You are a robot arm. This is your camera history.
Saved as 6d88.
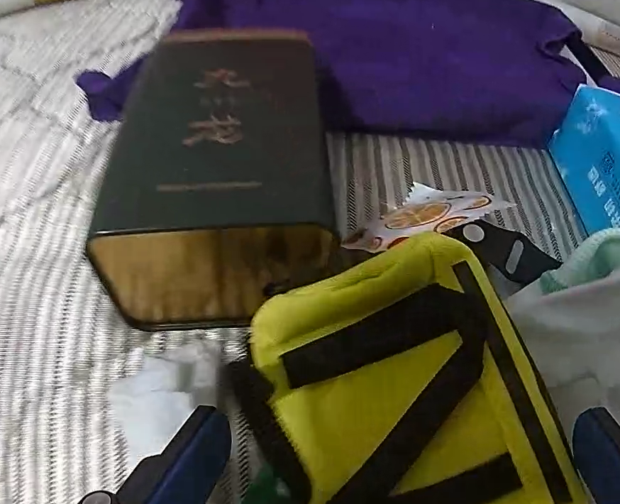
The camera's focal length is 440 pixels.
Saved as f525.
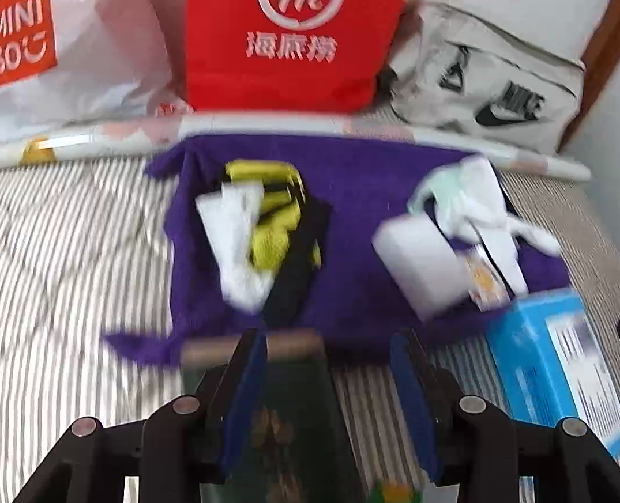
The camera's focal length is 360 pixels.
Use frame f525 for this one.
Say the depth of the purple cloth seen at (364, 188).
It's about 34.8 cm away.
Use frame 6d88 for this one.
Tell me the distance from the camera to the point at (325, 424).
11.3 cm or so.
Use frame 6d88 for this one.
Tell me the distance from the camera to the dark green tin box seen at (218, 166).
Roughly 13.1 cm.
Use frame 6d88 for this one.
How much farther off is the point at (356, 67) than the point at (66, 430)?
Around 7.2 cm, I think.
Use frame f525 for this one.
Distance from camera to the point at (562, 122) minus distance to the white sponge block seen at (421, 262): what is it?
The gap is 15.4 cm.
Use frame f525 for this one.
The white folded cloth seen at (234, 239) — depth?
The depth is 24.2 cm.
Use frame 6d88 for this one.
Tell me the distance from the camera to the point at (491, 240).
Depth: 19.5 cm.
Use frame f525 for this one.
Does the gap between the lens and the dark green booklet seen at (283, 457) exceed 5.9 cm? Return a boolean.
true
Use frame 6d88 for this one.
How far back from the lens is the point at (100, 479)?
13.2 cm.
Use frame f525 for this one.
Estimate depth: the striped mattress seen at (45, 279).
Roughly 23.4 cm from the viewpoint.
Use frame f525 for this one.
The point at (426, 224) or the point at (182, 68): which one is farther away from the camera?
The more distant is the point at (182, 68).
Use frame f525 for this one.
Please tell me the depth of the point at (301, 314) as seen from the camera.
It's 23.6 cm away.
